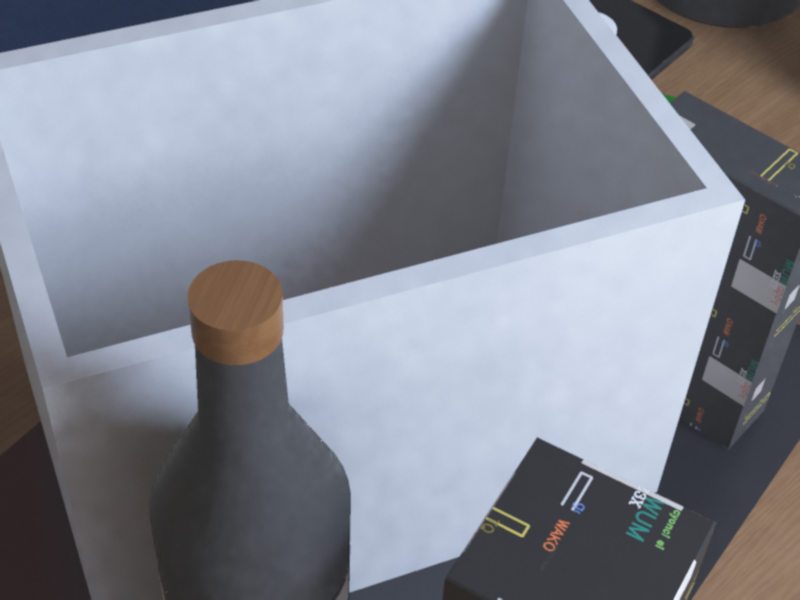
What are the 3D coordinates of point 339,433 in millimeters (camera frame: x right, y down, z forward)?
(-26, 58, 615)

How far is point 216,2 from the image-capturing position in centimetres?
211.5

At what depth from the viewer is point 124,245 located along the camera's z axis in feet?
2.46

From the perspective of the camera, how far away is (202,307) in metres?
0.44

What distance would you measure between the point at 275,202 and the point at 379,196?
6.3 centimetres

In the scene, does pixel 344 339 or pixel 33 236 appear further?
pixel 33 236

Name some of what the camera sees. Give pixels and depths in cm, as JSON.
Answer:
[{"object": "bottle", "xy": [248, 463], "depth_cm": 48.7}]

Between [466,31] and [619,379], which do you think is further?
[466,31]

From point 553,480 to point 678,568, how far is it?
0.175 feet

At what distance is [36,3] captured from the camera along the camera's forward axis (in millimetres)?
2097

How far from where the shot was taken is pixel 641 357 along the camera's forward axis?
26.11 inches

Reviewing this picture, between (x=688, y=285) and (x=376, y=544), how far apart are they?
19.9cm

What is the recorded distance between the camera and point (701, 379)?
2.521 feet

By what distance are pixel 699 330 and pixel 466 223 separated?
0.21 m

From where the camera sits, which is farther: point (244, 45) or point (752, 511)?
point (752, 511)

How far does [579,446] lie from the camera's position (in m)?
0.70

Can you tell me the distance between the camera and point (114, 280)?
767 mm

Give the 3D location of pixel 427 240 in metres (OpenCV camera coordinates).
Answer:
(0.016, -0.035, 0.842)
